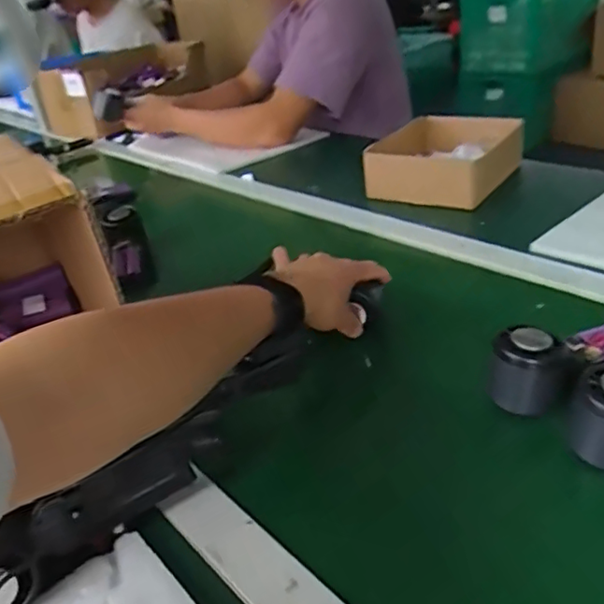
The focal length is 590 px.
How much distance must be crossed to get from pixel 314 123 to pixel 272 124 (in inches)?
3.43

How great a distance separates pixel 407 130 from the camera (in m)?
0.936

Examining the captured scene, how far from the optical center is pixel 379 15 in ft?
3.807

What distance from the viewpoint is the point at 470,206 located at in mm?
830

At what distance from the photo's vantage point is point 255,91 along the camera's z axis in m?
1.626

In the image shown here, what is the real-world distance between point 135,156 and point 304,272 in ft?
2.982

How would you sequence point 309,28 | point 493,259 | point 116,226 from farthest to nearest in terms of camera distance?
1. point 309,28
2. point 116,226
3. point 493,259

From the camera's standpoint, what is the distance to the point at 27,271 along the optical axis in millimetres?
629

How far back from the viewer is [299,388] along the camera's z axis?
50.6 centimetres

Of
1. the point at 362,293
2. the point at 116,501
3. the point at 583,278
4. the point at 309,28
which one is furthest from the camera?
the point at 309,28

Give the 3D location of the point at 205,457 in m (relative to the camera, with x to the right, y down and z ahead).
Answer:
(-0.076, 0.122, 0.460)

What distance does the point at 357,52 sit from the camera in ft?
3.710

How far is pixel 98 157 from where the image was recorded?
140.4 cm

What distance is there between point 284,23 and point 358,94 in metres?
0.393

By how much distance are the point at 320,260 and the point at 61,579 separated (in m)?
0.320

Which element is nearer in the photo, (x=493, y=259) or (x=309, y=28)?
(x=493, y=259)

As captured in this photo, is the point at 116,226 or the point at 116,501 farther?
the point at 116,226

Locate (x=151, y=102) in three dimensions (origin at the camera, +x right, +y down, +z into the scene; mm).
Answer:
(-329, -437, 1289)

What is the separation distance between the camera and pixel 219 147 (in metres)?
1.185

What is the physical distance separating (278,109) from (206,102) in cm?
38.9

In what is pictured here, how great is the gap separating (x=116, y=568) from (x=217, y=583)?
0.068 m

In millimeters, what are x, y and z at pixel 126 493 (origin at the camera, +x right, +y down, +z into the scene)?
(-122, 133, 409)

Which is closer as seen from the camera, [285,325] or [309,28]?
[285,325]
